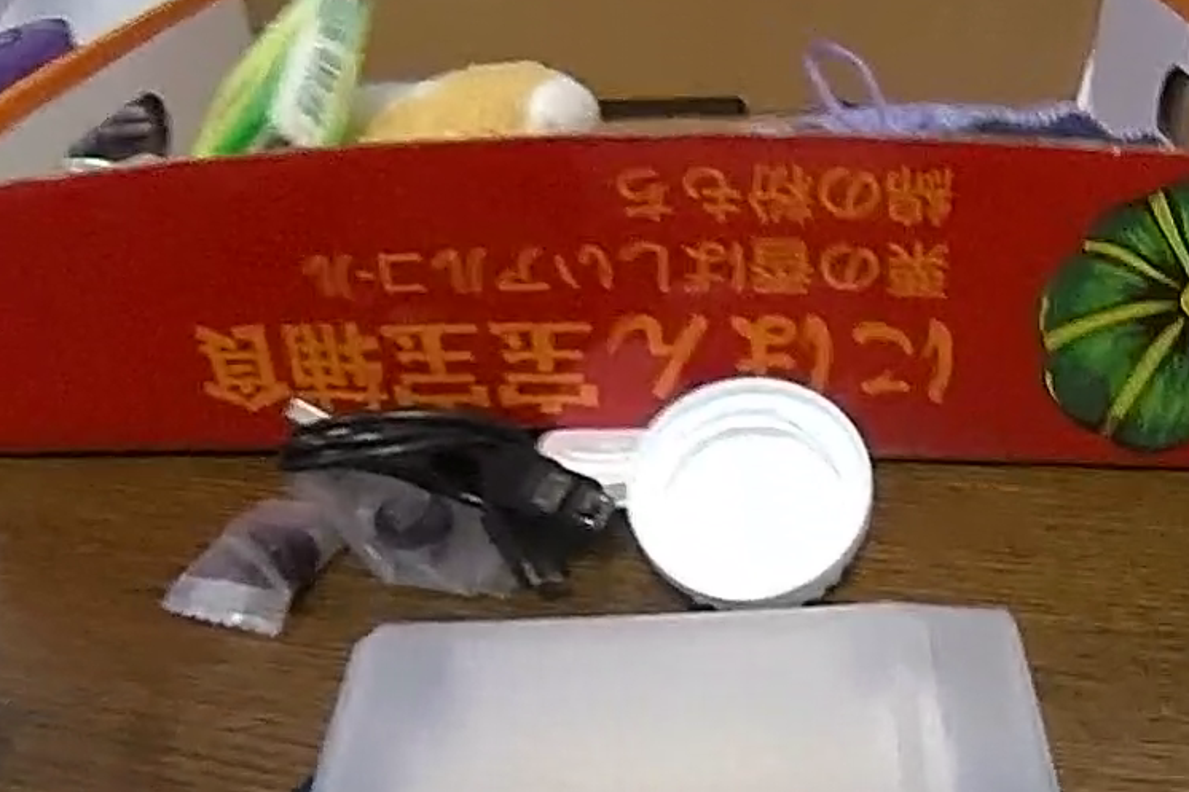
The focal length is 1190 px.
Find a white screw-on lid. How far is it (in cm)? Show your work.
Location: (756, 494)
Opposite edges: (628, 492), (872, 492)
Size in pixels = 872 - 628 = 244 px
Actual size: about 4.1 cm
Depth = focal length * actual size / size in pixels = 1190 * 4.1 / 244 = 20.0 cm
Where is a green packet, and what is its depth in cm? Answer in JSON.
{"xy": [294, 64], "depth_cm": 24.3}
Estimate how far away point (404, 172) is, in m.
0.203
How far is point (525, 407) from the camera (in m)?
0.235
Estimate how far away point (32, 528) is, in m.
0.237
